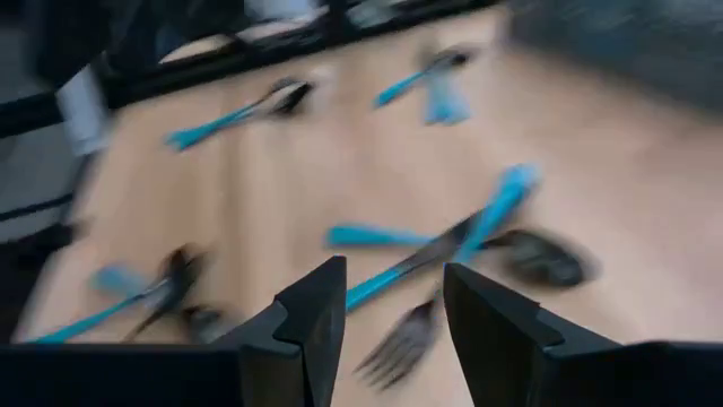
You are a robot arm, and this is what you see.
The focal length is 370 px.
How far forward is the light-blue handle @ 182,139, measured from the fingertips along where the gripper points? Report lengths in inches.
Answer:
13.5 in
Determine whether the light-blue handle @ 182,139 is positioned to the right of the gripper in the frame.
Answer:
No
